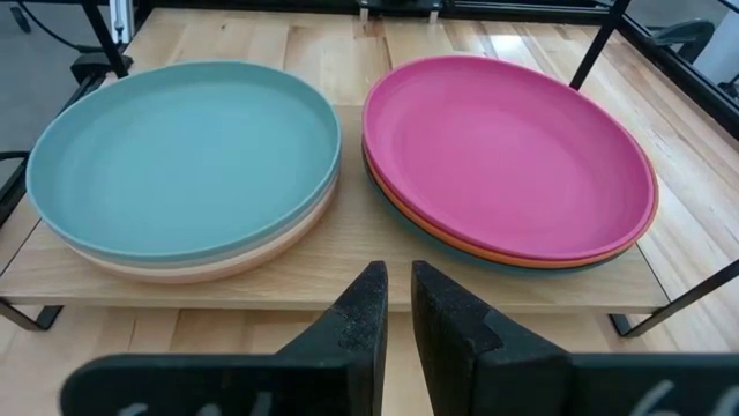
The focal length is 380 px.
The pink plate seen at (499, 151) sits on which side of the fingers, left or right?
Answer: right
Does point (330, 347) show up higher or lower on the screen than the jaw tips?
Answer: lower
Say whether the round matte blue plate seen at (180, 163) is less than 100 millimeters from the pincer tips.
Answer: no
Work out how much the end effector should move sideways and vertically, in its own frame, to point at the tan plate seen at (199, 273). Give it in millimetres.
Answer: left: 99 millimeters, down: 44 millimeters
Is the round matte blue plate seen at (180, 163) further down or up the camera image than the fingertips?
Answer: up
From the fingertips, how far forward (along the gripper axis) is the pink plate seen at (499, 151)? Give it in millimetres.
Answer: about 184 millimeters
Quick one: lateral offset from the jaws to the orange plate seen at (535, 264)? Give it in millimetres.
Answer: right: 79 millimeters
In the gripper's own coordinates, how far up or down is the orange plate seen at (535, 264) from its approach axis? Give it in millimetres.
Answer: down: 42 millimeters
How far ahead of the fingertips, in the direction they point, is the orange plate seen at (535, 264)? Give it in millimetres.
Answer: about 82 millimeters
